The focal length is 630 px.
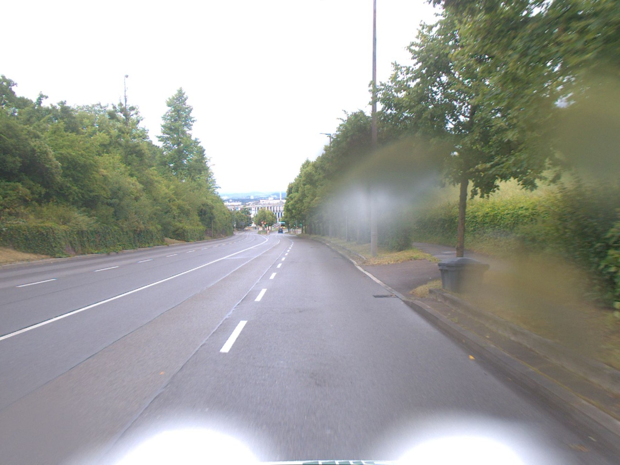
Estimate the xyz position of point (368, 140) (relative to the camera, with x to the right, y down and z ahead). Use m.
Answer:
(3.04, -4.53, 32.32)

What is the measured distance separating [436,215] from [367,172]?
766cm

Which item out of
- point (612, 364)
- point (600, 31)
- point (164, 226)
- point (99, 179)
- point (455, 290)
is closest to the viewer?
point (600, 31)

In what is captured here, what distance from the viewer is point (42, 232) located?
28.4 metres

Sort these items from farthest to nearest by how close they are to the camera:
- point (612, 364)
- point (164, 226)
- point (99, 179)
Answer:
point (164, 226), point (99, 179), point (612, 364)

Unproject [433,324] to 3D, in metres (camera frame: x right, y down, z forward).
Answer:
(2.03, 1.45, 10.30)

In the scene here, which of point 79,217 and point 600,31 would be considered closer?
point 600,31

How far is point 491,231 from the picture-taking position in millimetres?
25625

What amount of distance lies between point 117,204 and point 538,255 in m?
31.6

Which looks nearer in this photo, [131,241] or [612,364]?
[612,364]

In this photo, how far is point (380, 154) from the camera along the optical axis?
101 feet

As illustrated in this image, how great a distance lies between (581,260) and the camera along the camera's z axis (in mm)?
9352

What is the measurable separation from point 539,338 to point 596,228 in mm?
2315

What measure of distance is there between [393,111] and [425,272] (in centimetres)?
592

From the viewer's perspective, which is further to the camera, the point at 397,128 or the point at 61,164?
the point at 61,164

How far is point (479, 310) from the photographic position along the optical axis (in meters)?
9.75

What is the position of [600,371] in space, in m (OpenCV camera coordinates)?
(2.71, 1.24, 5.80)

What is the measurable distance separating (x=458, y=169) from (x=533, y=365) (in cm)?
807

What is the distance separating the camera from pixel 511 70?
704 cm

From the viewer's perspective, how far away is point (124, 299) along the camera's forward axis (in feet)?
45.3

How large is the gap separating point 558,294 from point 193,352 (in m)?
6.23

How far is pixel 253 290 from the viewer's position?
52.8 feet

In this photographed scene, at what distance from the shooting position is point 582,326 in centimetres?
757
